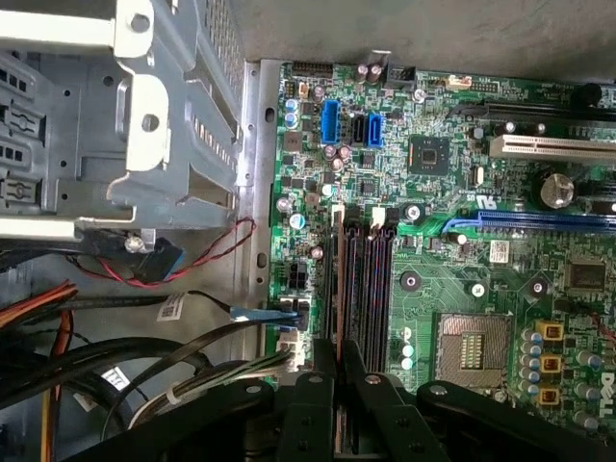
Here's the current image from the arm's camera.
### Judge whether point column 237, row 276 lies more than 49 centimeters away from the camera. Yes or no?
no

